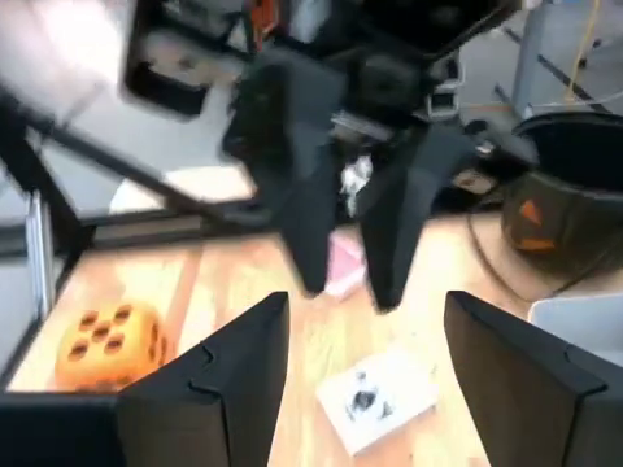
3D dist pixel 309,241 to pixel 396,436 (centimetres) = 30
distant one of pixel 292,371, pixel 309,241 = pixel 292,371
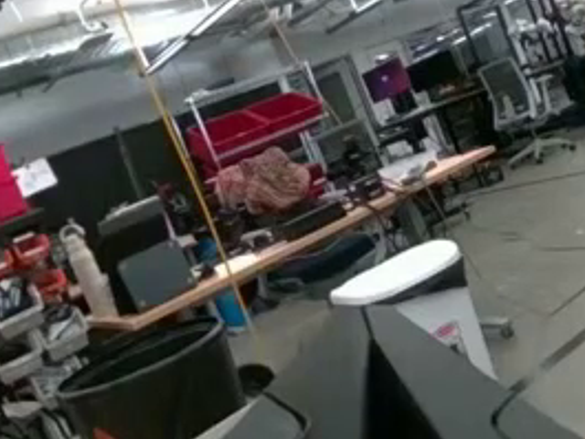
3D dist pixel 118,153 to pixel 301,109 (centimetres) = 129
